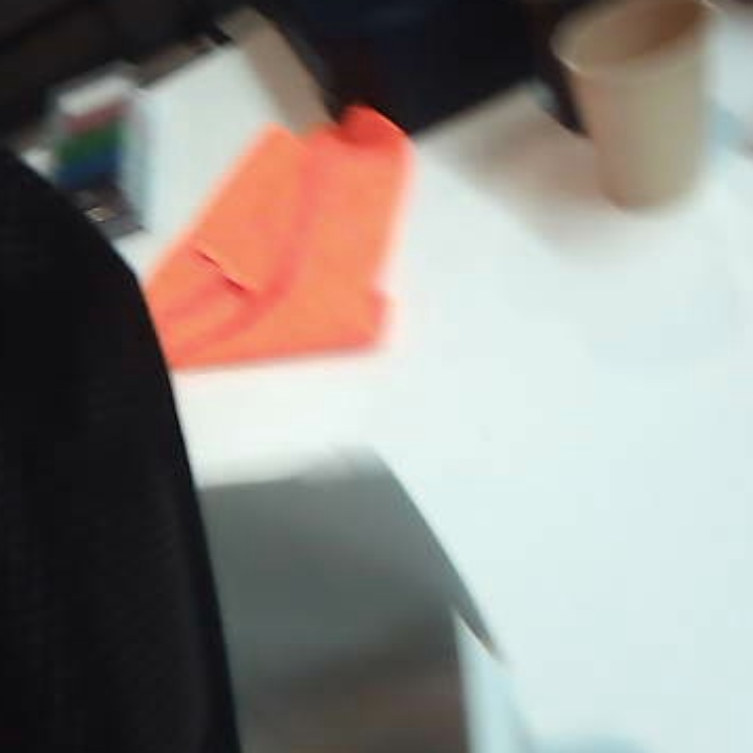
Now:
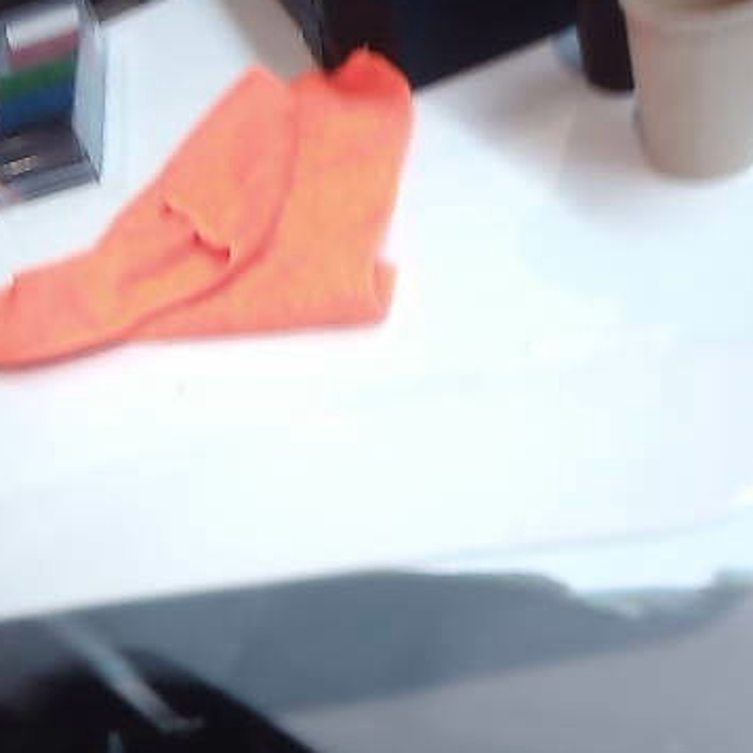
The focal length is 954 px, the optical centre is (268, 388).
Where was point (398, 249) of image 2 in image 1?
[393, 282]
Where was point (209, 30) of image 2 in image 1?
[239, 90]
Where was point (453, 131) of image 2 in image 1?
[446, 174]
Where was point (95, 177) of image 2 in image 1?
[140, 227]
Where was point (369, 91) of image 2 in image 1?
[370, 143]
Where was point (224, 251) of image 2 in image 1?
[247, 289]
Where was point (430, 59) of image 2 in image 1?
[423, 111]
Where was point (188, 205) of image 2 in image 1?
[218, 250]
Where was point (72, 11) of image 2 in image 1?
[117, 82]
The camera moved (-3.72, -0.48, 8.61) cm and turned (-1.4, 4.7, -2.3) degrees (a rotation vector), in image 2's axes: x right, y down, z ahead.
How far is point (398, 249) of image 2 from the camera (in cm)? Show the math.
Same point in image 1: (393, 282)
Lens distortion: small
Without the rotation = (393, 282) rotated by (1.4, -4.7, 2.3) degrees = (319, 263)
Disparity in x = 319 - 398 = -79 px
Pixels from centre = 319 - 268 = 51 px
Depth = (focal length * move right - pixels from centre * move ahead) / disparity = (954 * (-3.72) - 51 * 8.61) / (-79) = (-3548.88 - 439.11) / (-79) = -3987.99 / (-79) = 50.5 cm
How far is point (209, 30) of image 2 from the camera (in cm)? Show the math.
Same point in image 1: (239, 90)
Lens distortion: small
Without the rotation = (239, 90) rotated by (1.4, -4.7, 2.3) degrees = (172, 60)
Disparity in x = 172 - 209 = -37 px
Pixels from centre = 172 - 268 = -96 px
Depth = (focal length * move right - pixels from centre * move ahead) / disparity = (954 * (-3.72) - (-96) * 8.61) / (-37) = (-3548.88 - (-826.56)) / (-37) = -2722.32 / (-37) = 73.6 cm
